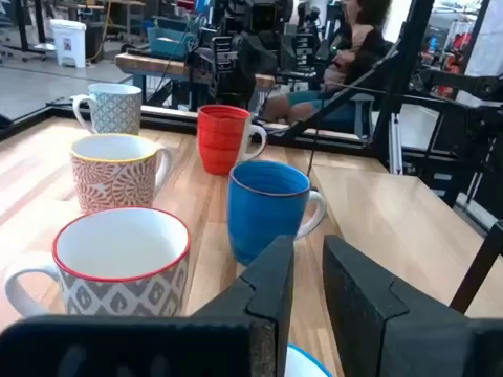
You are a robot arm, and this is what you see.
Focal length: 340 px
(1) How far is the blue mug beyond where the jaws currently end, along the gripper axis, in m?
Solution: Roughly 0.212 m
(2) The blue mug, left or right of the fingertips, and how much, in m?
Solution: 0.023 m left
